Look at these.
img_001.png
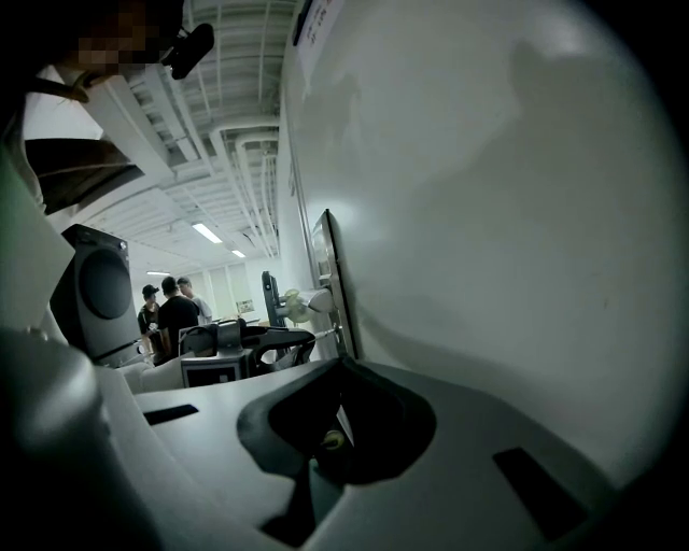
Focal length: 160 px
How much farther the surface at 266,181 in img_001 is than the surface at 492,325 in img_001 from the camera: 153.0cm.
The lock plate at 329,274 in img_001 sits 25.3cm from the camera.
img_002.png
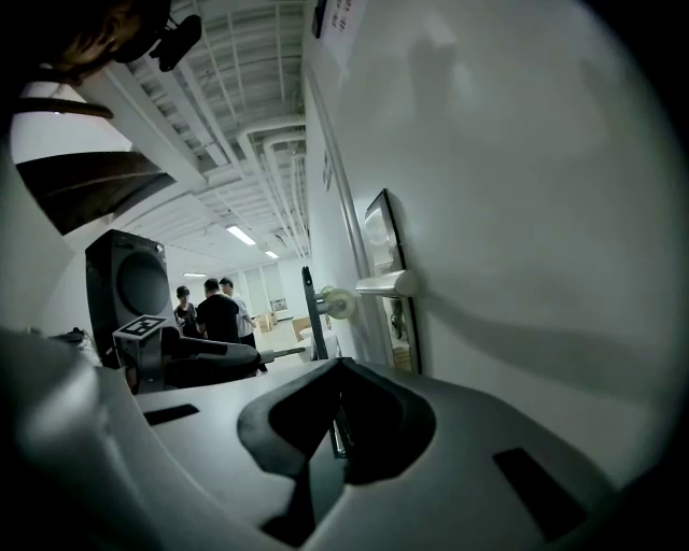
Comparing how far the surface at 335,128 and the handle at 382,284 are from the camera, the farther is the surface at 335,128.
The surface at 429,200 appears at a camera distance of 14.1cm.
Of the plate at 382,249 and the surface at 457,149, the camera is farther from the plate at 382,249.
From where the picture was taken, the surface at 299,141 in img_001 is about 31.3cm away.
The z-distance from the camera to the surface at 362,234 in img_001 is 16.7cm.
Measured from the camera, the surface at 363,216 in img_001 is 15.7cm away.
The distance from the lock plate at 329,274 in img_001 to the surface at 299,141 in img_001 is 33.8cm.
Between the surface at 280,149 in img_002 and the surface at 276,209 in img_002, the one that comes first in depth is the surface at 280,149 in img_002.
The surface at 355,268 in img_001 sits 19.8cm from the camera.
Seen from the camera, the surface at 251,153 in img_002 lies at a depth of 103.3cm.
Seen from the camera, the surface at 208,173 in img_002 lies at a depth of 116.2cm.
